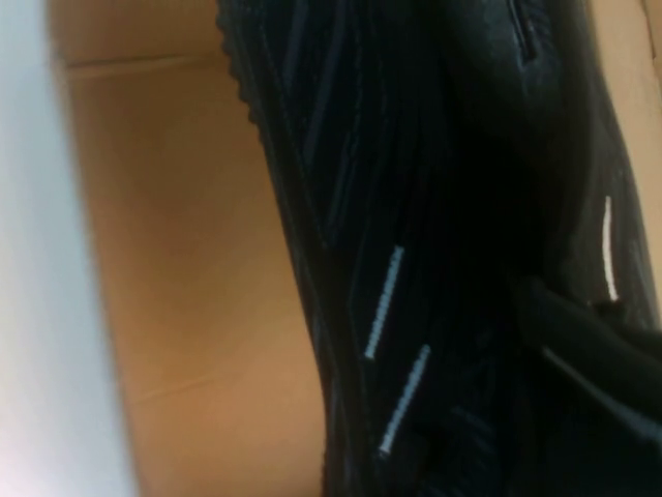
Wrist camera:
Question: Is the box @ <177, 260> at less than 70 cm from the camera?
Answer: Yes

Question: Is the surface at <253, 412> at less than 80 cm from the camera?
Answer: Yes

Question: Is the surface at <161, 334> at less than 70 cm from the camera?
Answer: Yes

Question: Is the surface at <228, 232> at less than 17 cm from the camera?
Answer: No

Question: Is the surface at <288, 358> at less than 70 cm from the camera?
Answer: Yes

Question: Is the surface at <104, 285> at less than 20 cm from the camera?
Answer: No

